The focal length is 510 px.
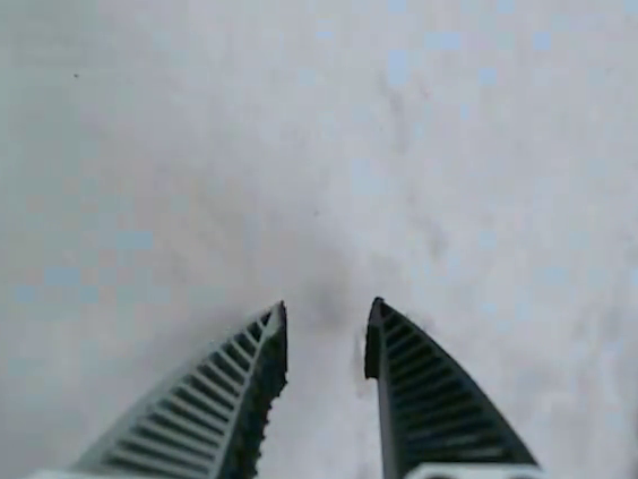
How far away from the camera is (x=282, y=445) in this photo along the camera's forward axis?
14.0cm

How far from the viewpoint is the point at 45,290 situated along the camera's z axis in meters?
0.139

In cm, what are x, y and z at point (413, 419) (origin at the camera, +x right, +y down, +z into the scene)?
(1.6, 3.1, 8.9)

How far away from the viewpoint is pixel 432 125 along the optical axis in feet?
0.429

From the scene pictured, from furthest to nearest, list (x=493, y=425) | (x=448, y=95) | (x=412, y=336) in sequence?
(x=448, y=95) → (x=412, y=336) → (x=493, y=425)

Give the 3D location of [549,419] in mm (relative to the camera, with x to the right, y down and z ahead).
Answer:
(61, 47, 136)

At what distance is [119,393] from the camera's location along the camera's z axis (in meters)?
0.140

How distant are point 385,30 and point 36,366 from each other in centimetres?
12.9

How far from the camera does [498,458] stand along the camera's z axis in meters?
0.079

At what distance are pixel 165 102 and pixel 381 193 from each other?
0.200 feet

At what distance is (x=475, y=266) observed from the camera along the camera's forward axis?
0.134 metres

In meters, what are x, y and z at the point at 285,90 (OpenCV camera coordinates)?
(-0.009, -0.039, 0.131)

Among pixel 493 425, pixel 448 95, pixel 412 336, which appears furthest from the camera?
pixel 448 95

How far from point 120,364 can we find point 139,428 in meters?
0.058

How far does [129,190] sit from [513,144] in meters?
0.100

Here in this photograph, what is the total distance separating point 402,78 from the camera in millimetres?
130

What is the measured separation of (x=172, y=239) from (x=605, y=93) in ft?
0.384

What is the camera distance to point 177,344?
13.8 centimetres

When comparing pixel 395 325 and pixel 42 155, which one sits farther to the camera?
pixel 42 155

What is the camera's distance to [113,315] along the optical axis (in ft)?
0.454

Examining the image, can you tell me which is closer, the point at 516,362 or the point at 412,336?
the point at 412,336

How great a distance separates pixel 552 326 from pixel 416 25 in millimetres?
85

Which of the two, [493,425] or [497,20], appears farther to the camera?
[497,20]
